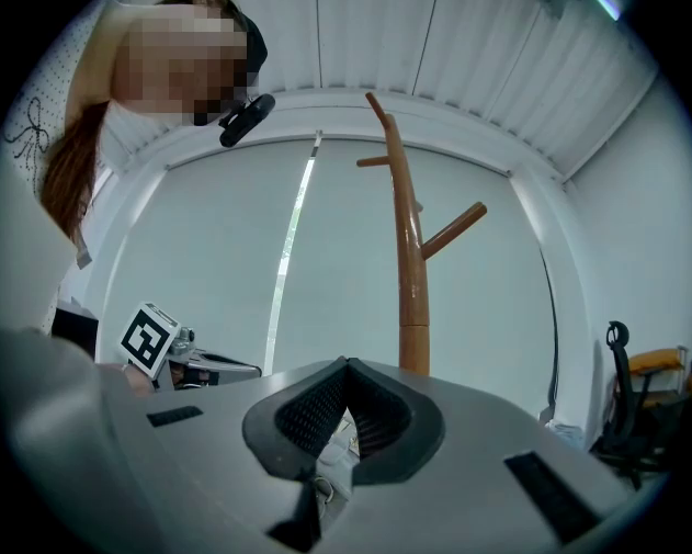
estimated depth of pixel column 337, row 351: 59.7cm
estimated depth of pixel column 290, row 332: 61.7cm
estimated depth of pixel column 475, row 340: 62.1cm
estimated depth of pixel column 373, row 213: 80.8cm
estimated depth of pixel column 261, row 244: 74.7cm
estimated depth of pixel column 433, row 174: 94.9cm
